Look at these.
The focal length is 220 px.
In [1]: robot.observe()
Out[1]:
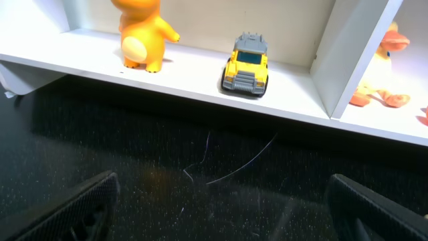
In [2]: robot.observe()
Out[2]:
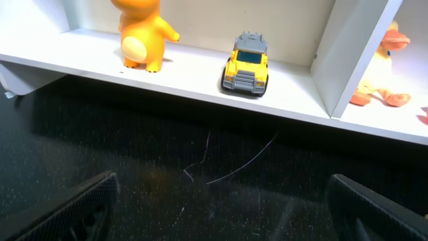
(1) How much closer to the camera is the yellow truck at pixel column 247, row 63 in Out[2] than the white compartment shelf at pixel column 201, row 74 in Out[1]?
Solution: 6.6 cm.
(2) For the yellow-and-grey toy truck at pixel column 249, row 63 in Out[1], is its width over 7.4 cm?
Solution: No.
